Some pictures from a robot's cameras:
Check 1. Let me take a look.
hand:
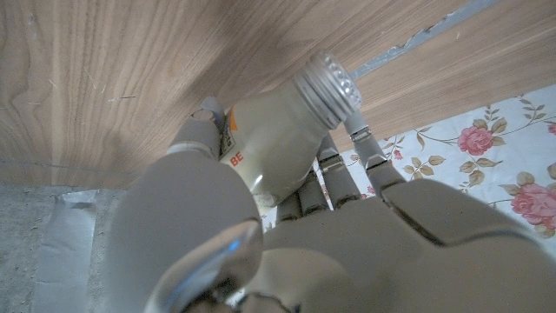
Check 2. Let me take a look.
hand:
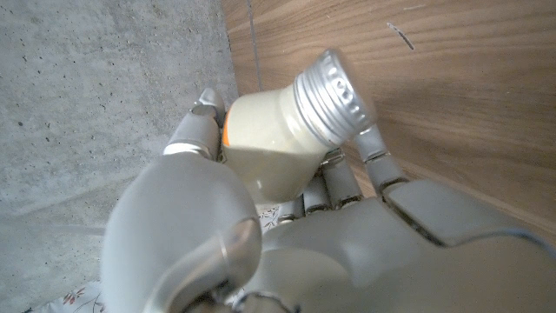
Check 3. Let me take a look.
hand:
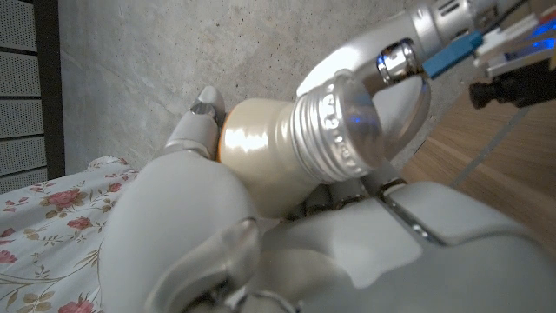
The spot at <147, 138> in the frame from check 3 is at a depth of 903 mm.
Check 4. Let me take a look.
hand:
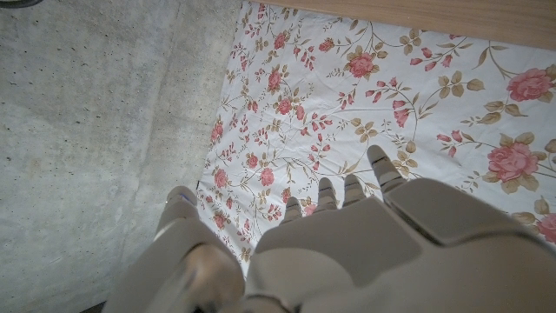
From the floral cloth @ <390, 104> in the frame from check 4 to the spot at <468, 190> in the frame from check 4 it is 212 mm.
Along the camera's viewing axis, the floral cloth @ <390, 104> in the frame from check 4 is 448 mm out.
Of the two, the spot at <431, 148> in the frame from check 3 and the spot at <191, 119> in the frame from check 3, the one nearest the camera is the spot at <191, 119> in the frame from check 3.
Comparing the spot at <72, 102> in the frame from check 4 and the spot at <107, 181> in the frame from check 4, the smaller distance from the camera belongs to the spot at <72, 102> in the frame from check 4.
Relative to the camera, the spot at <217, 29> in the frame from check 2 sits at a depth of 625 mm.
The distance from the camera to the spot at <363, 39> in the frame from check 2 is 221 mm.
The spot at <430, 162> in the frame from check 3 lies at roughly 452 mm from the camera.
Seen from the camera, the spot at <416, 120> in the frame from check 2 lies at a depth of 196 mm.
